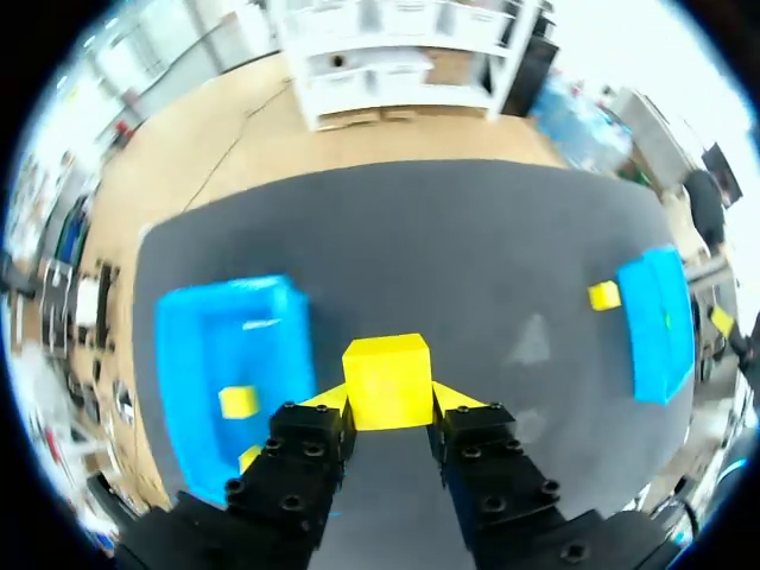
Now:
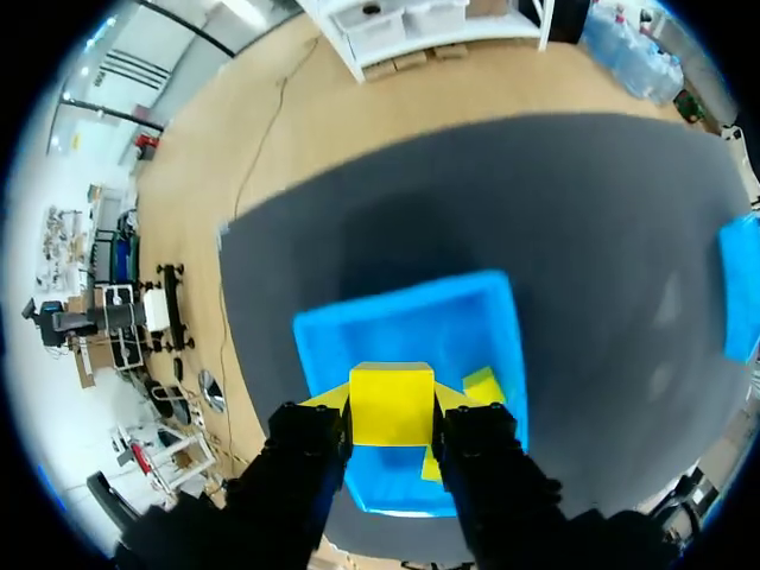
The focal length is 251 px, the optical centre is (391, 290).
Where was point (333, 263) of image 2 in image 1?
[202, 270]
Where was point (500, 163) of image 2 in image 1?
[340, 202]
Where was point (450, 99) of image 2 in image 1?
[386, 160]
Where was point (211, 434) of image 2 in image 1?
[119, 445]
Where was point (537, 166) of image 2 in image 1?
[373, 206]
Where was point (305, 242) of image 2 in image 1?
[190, 251]
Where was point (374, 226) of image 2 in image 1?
[234, 245]
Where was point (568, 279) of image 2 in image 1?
[381, 305]
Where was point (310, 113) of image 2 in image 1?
[262, 150]
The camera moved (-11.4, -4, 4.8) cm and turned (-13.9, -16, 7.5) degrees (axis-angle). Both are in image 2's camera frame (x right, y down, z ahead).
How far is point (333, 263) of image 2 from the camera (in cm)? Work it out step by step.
Same point in image 1: (202, 270)
Lens distortion: too large to triangulate
Depth ≈ 26.2 cm
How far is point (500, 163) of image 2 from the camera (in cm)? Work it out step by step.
Same point in image 1: (340, 202)
Lens distortion: too large to triangulate
Depth ≈ 21.4 cm
